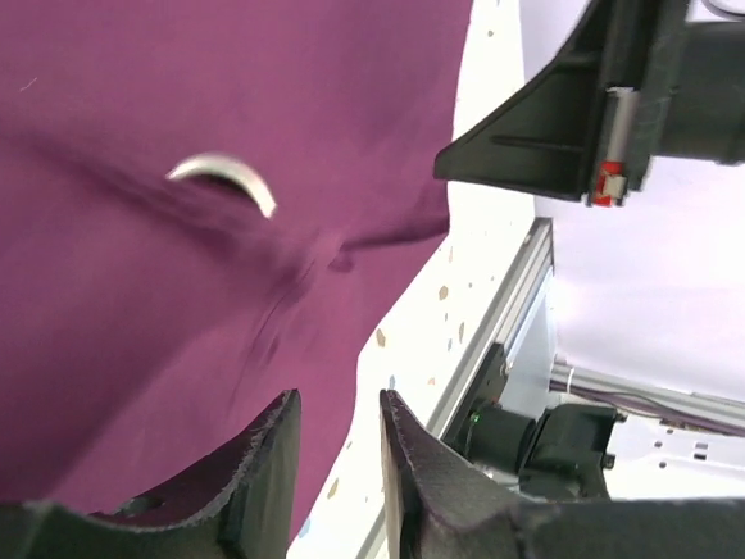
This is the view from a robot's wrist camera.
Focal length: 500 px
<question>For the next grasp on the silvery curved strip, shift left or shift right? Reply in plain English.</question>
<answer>Pretty sure it's left.</answer>
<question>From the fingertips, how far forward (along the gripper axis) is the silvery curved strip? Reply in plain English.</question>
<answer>Close to 11.5 cm.</answer>
